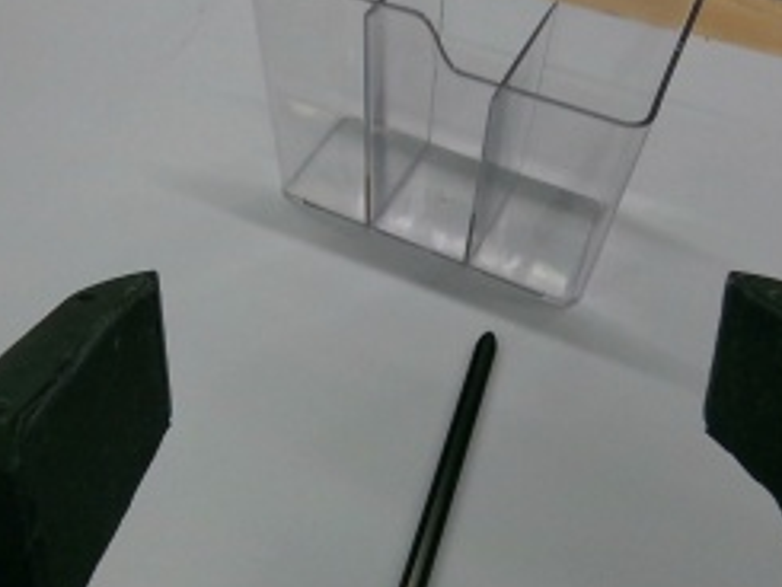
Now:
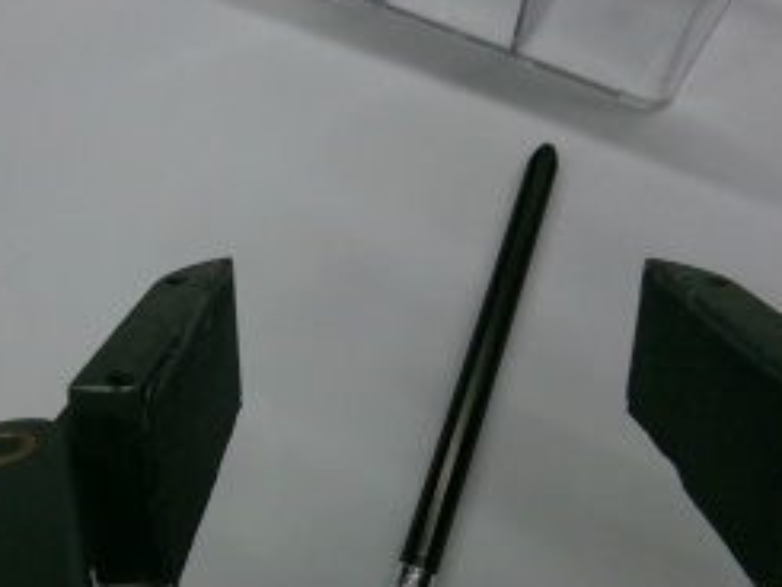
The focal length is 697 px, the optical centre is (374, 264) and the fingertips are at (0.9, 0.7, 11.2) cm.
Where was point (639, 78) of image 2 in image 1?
[556, 282]
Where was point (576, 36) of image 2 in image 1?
[510, 252]
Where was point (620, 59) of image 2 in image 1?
[543, 268]
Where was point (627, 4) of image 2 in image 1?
[546, 228]
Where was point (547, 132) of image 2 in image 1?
[490, 323]
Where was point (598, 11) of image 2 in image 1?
[526, 233]
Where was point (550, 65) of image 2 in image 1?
[492, 273]
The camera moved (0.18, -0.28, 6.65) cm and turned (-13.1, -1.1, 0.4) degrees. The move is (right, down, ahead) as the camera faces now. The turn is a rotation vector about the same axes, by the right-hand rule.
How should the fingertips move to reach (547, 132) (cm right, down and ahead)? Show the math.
Match in image 1: (490, 323)
Lens distortion: small
With the camera's turn undone = (490, 323) rotated by (13.1, 1.1, -0.4) degrees = (505, 162)
Disparity in x = 505 - 547 = -42 px
Pixels from centre = 505 - 374 = 131 px
Depth = (focal length * move right - pixels from centre * move ahead) / disparity = (697 * 0.18 - 131 * 6.65) / (-42) = (125.46 - 871.15) / (-42) = -745.69 / (-42) = 17.8 cm
Right of the camera = (x - centre x) * depth / focal length = (547 - 374) * 17.8 / 697 = 4.4 cm
Down from the camera = (y - centre y) * depth / focal length = (132 - 264) * 17.8 / 697 = -3.4 cm
Offset = (right, down, depth) - fingertips = (4.4, -3.4, 17.8) - (0.9, 0.7, 11.2) = (3.5, -4.1, 6.6) cm
Between the fingers? no
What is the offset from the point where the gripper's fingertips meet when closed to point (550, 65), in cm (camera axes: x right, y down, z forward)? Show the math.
Match in image 1: (492, 273)
Lens distortion: small
With the camera's turn undone = (492, 273) rotated by (13.1, 1.1, -0.4) degrees = (508, 110)
Disparity in y = 110 - 65 = 45 px
Pixels from centre = 110 - 264 = -154 px
Depth = (focal length * move down - pixels from centre * move ahead) / disparity = (697 * (-0.28) - (-154) * 6.65) / 45 = (-195.16 - (-1024.1)) / 45 = 828.94 / 45 = 18.4 cm
Right of the camera = (x - centre x) * depth / focal length = (550 - 374) * 18.4 / 697 = 4.6 cm
Down from the camera = (y - centre y) * depth / focal length = (65 - 264) * 18.4 / 697 = -5.3 cm
Offset = (right, down, depth) - fingertips = (4.6, -5.3, 18.4) - (0.9, 0.7, 11.2) = (3.7, -6.0, 7.2) cm
Between the fingers? no
